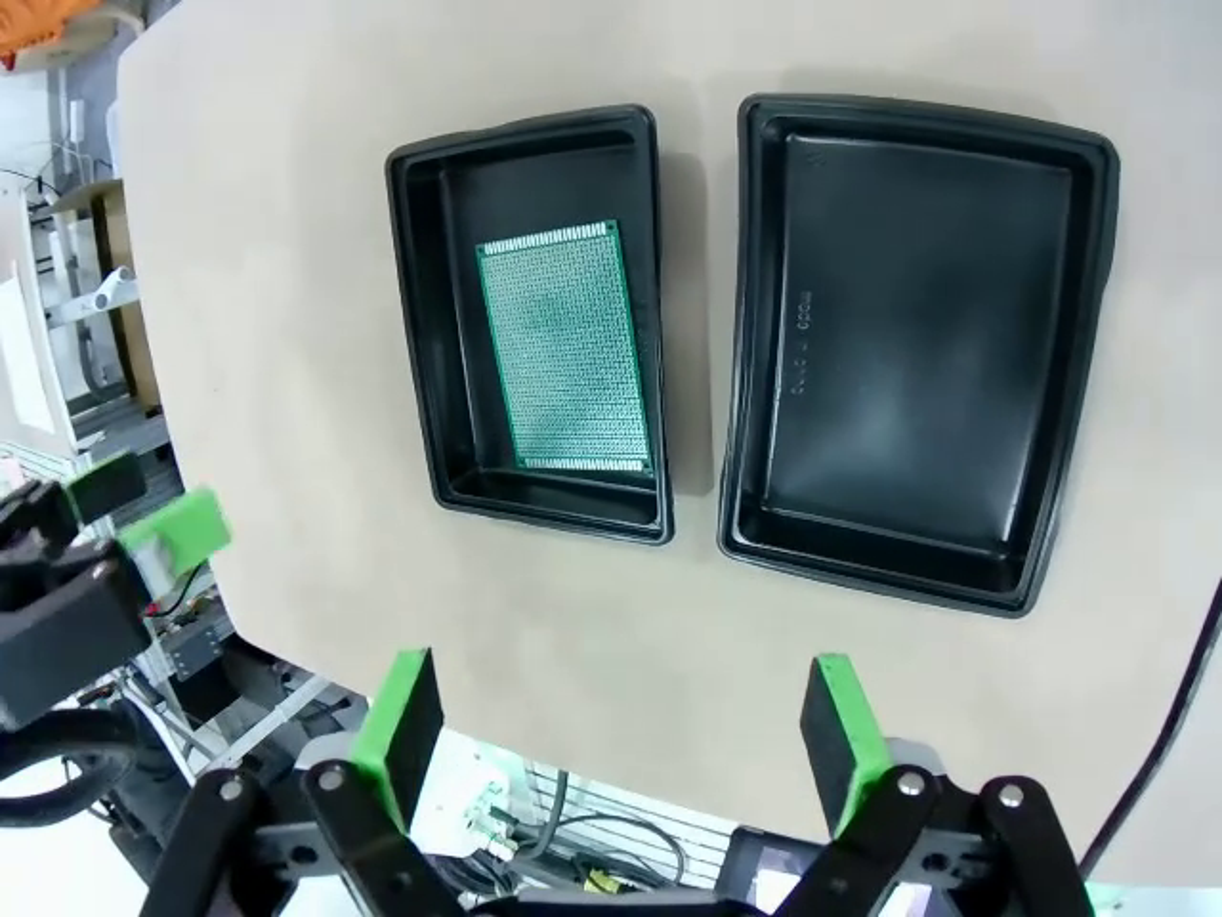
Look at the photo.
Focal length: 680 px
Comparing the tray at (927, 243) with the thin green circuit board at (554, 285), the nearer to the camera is the tray.
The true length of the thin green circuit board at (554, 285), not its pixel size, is 12.0 centimetres.
